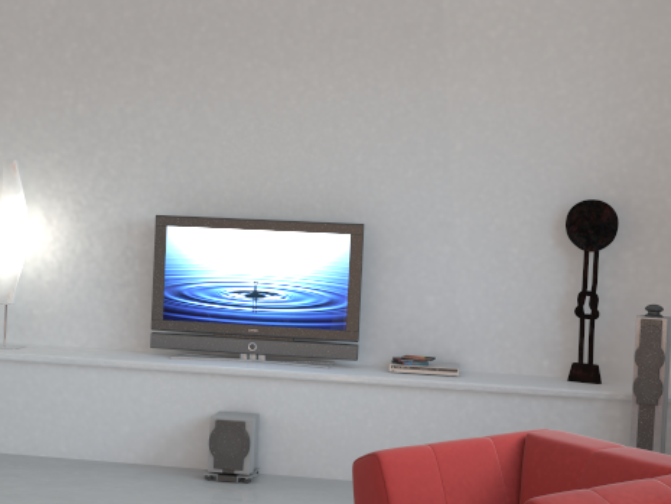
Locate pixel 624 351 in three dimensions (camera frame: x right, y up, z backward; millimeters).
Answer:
(1816, -631, -8232)

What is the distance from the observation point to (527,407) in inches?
303

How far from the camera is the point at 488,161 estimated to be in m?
8.31

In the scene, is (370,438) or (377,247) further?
(377,247)

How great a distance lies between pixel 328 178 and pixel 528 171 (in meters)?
1.28

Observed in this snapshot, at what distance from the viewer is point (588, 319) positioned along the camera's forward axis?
27.1ft

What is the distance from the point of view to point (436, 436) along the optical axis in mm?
7764

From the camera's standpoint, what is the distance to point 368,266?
839cm

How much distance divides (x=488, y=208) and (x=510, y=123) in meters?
0.56

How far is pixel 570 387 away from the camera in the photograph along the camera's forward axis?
7.71m

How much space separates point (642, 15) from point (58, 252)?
4.10 m

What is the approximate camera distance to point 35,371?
8022 mm

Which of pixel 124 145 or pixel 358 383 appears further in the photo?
pixel 124 145

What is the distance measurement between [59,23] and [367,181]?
2.35m

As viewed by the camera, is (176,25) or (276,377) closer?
(276,377)

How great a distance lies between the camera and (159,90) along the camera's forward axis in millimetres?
8523

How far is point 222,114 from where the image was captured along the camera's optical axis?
27.8 ft

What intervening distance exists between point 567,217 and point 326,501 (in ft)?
7.82

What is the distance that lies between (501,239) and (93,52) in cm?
299

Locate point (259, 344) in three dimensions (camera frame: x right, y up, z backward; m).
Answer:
(-0.49, -0.60, -8.23)

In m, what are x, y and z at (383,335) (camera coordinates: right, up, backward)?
(0.31, -0.55, -8.39)
